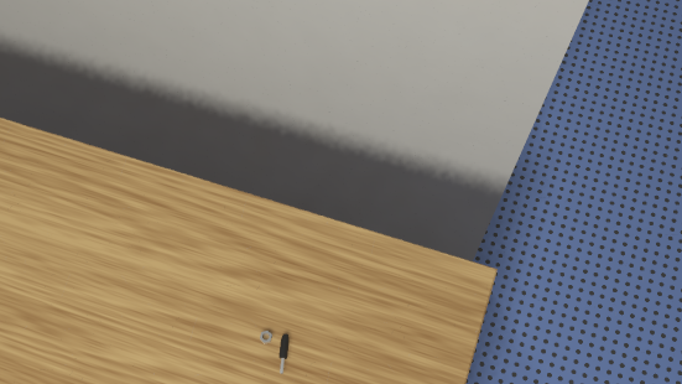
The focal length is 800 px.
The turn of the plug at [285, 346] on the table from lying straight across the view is 86 deg.
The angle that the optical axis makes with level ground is 63 deg.
